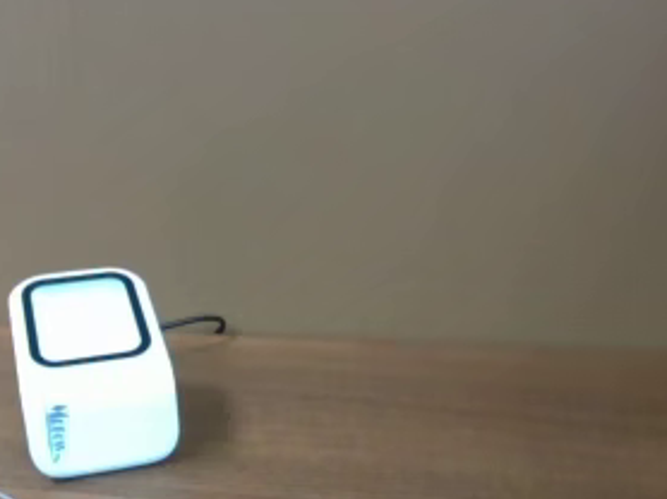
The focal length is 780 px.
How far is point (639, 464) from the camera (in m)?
0.462
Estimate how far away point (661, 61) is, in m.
0.510
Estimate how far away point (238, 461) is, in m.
0.474
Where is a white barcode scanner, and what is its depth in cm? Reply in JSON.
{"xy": [89, 351], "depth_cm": 46.4}
